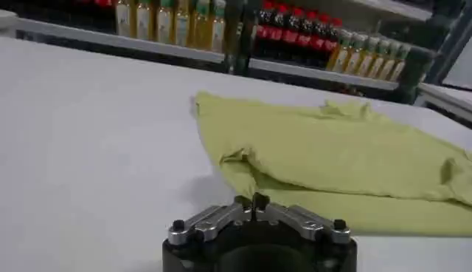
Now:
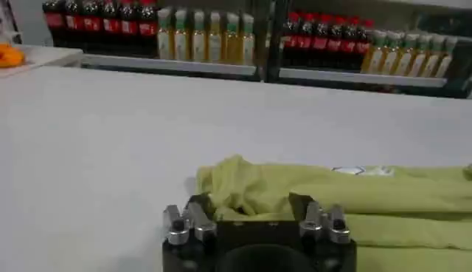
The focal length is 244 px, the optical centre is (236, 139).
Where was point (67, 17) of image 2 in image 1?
out of view
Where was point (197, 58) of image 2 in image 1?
[161, 39]
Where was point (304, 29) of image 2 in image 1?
[277, 20]
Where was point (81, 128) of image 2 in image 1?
[12, 123]
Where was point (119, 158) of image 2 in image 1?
[67, 168]
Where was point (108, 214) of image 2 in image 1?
[49, 254]
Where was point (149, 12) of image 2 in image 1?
out of view
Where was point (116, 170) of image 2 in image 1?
[61, 185]
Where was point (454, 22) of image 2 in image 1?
[409, 30]
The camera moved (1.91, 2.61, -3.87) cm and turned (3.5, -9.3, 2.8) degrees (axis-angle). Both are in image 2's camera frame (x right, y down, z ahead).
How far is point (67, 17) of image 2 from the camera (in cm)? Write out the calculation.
Same point in image 1: out of view, so can't triangulate
Estimated depth ≈ 95.0 cm
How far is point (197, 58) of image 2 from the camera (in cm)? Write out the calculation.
Same point in image 1: (161, 39)
Lens distortion: small
Corrected for the turn = (161, 39) rotated by (-3.5, 9.3, -2.8) degrees = (200, 62)
Parallax in y = 62 - 58 = 4 px, too small to triangulate
Estimated depth ≈ 107.5 cm
